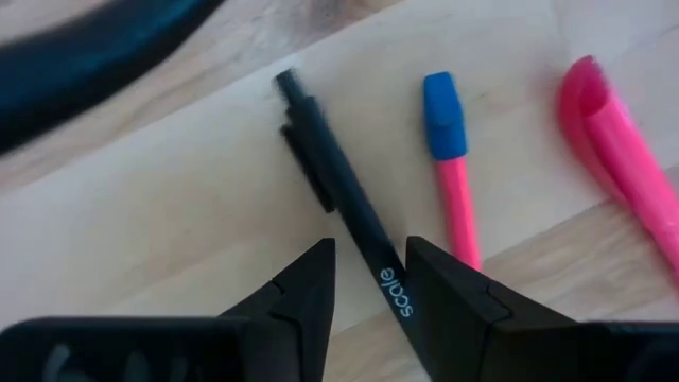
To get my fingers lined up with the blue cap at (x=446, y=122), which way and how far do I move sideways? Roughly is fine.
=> Right 2cm
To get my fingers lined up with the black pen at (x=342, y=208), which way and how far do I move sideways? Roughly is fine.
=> Left 1cm
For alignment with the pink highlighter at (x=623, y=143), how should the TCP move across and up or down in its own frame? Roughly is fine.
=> Right 8cm and up 3cm
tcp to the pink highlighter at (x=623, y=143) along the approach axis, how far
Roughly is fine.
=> Around 1cm
